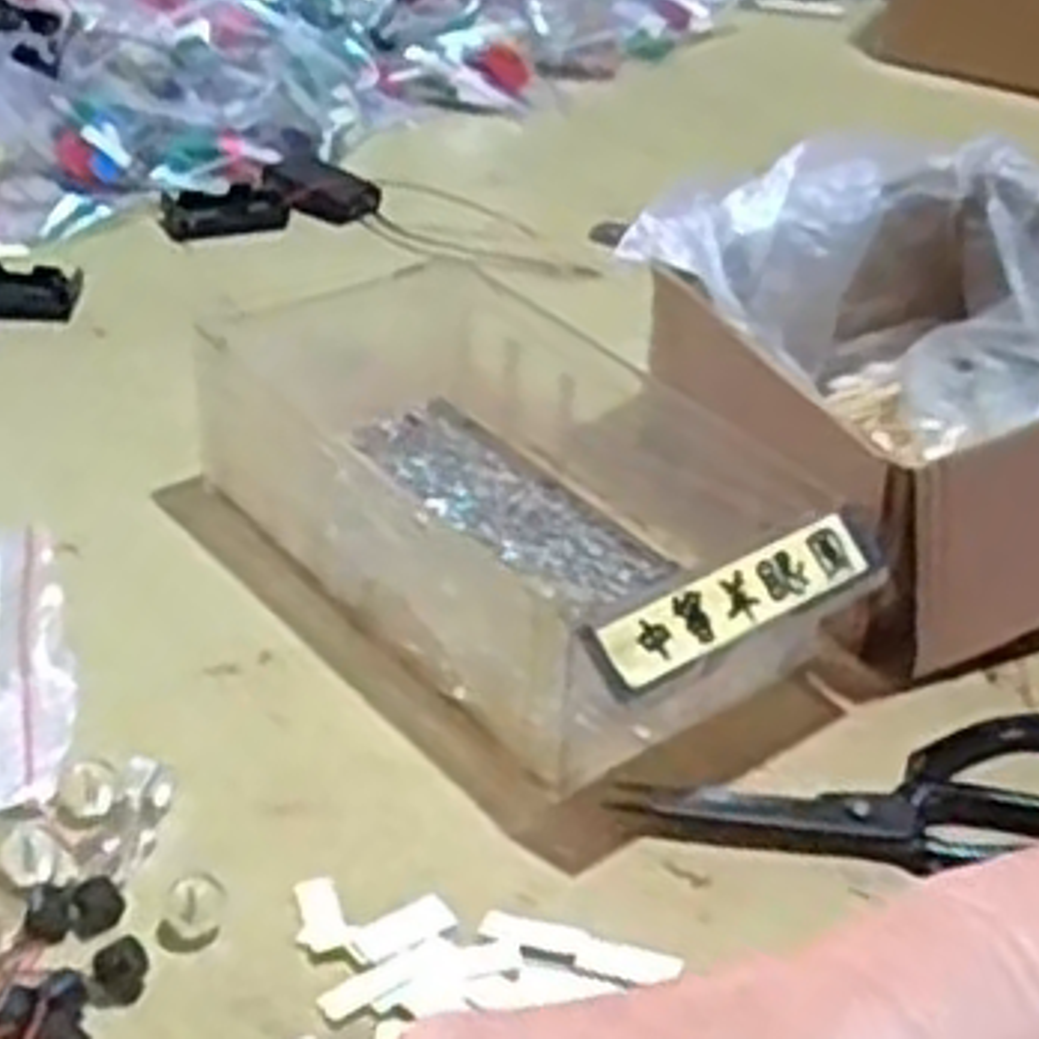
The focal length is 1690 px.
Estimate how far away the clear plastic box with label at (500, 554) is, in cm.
60.8
